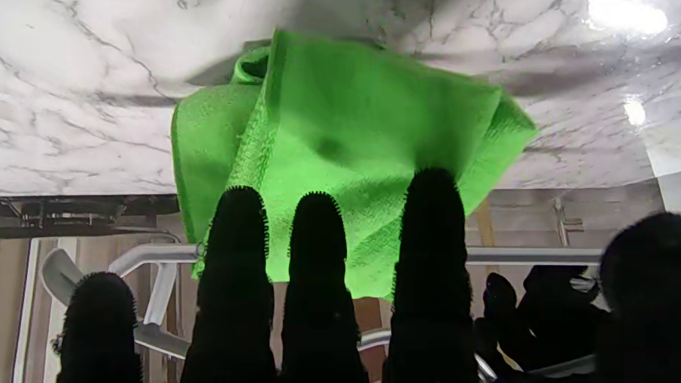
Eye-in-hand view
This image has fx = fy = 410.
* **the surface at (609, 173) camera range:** 806 mm
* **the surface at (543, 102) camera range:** 389 mm
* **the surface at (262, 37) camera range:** 228 mm
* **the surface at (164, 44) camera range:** 223 mm
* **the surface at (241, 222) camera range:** 109 mm
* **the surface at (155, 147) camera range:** 384 mm
